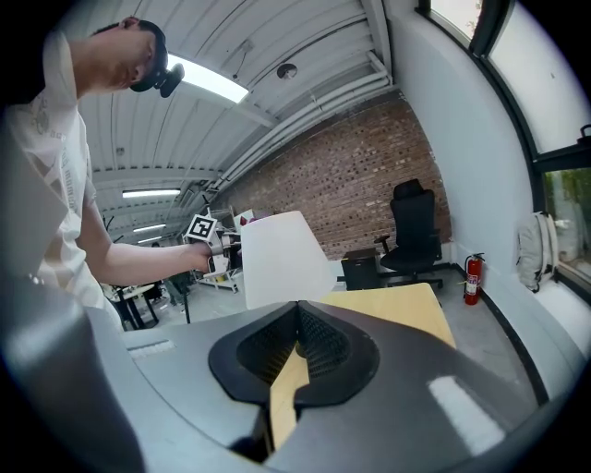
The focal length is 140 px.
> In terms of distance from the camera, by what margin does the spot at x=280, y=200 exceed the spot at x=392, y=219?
2.8 feet
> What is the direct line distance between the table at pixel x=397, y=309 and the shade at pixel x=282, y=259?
1.3 feet
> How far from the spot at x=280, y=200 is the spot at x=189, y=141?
6.1 feet
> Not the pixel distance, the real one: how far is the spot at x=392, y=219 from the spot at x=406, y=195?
1.5 feet
